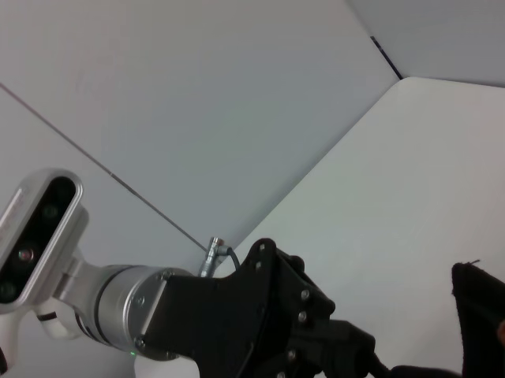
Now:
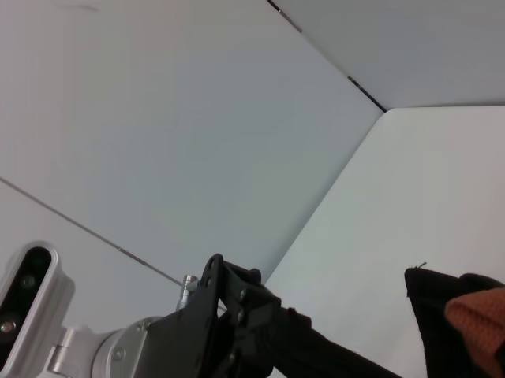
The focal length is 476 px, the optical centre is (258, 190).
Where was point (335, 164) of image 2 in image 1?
[341, 125]
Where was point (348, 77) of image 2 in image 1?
[371, 37]
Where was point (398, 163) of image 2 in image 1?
[406, 134]
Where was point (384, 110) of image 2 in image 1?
[401, 77]
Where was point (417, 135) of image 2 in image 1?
[431, 108]
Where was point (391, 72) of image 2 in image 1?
[418, 38]
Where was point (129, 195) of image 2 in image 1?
[128, 122]
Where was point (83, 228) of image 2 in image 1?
[77, 148]
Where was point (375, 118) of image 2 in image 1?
[391, 83]
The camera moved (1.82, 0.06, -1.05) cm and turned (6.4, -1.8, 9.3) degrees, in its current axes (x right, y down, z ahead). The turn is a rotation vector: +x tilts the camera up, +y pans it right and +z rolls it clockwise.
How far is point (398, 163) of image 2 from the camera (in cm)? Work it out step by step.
Match in image 1: (406, 134)
Lens distortion: small
With the camera's turn undone = (406, 134) rotated by (-6.4, 1.8, -9.3) degrees = (414, 163)
Shift in x = 414 − 398 = 16 px
Pixels from centre = 414 − 258 = 156 px
Depth = (focal length × move right − pixels from centre × move ahead) ÷ shift = (476 × 1.82 − 156 × (-1.05)) ÷ 16 = (866.32 − (-163.8)) ÷ 16 = 1030.12 ÷ 16 = 64.4 cm
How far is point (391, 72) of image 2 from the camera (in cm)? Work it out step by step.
Match in image 1: (418, 38)
Lens distortion: small
With the camera's turn undone = (418, 38) rotated by (-6.4, 1.8, -9.3) degrees = (407, 69)
Shift in x = 407 − 391 = 16 px
Pixels from centre = 407 − 258 = 149 px
Depth = (focal length × move right − pixels from centre × move ahead) ÷ shift = (476 × 1.82 − 149 × (-1.05)) ÷ 16 = (866.32 − (-156.45)) ÷ 16 = 1022.77 ÷ 16 = 63.9 cm
